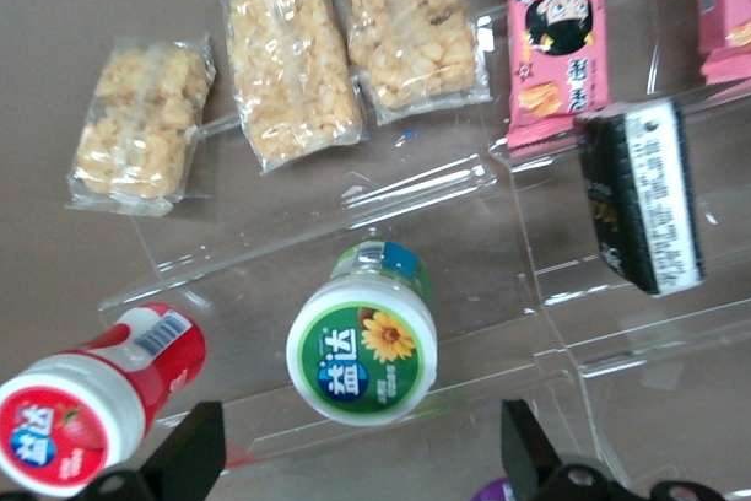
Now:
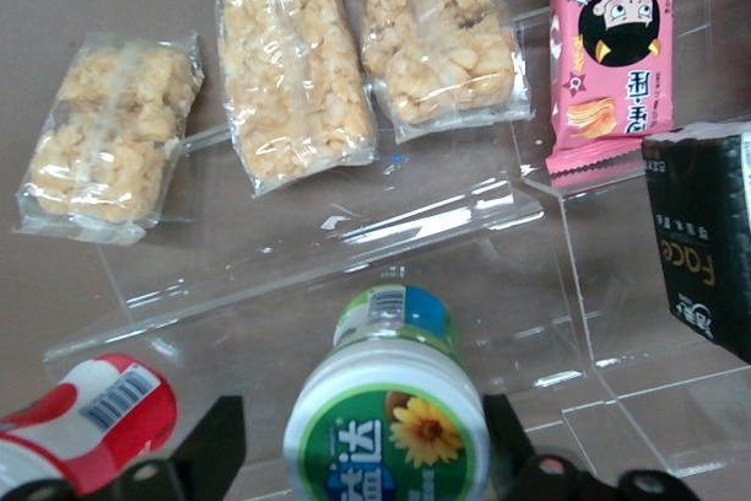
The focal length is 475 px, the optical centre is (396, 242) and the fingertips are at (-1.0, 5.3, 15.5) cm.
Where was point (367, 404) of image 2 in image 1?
[345, 317]
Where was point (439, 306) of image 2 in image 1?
[412, 257]
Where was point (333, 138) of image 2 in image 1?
[325, 122]
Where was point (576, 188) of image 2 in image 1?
[527, 158]
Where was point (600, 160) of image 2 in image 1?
[550, 135]
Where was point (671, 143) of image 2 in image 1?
[587, 120]
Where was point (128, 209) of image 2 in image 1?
[158, 187]
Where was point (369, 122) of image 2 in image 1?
[356, 108]
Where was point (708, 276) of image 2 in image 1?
[614, 225]
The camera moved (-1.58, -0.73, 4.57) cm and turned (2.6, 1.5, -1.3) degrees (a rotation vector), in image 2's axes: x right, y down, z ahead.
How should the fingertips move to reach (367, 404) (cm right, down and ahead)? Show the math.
Match in image 1: (345, 317)
Lens distortion: small
Corrected for the turn = (345, 317) rotated by (-2.6, -1.5, 1.3) degrees = (330, 338)
Disparity in y = 338 - 404 = -66 px
Pixels from centre = 338 - 242 = 96 px
Depth = (focal length * move down - pixels from centre * move ahead) / disparity = (475 * (-0.73) - 96 * 4.57) / (-66) = (-346.75 - 438.72) / (-66) = -785.47 / (-66) = 11.9 cm
Right of the camera = (x - centre x) * depth / focal length = (367 - 396) * 11.9 / 475 = -0.7 cm
Down from the camera = (y - centre y) * depth / focal length = (404 - 242) * 11.9 / 475 = 4.1 cm
Offset = (right, down, depth) - fingertips = (-0.7, 4.1, 11.9) - (-1.0, 5.3, 15.5) = (0.3, -1.2, -3.6) cm
Is that point where the fingertips would close? maybe
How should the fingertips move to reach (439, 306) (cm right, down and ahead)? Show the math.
Match in image 1: (412, 257)
Lens distortion: small
Corrected for the turn = (412, 257) rotated by (-2.6, -1.5, 1.3) degrees = (399, 279)
Disparity in x = 399 - 439 = -40 px
Pixels from centre = 399 - 396 = 3 px
Depth = (focal length * move right - pixels from centre * move ahead) / disparity = (475 * (-1.58) - 3 * 4.57) / (-40) = (-750.5 - 13.71) / (-40) = -764.21 / (-40) = 19.1 cm
Right of the camera = (x - centre x) * depth / focal length = (439 - 396) * 19.1 / 475 = 1.7 cm
Down from the camera = (y - centre y) * depth / focal length = (306 - 242) * 19.1 / 475 = 2.6 cm
Offset = (right, down, depth) - fingertips = (1.7, 2.6, 19.1) - (-1.0, 5.3, 15.5) = (2.7, -2.7, 3.6) cm
Is that point where the fingertips would close? no
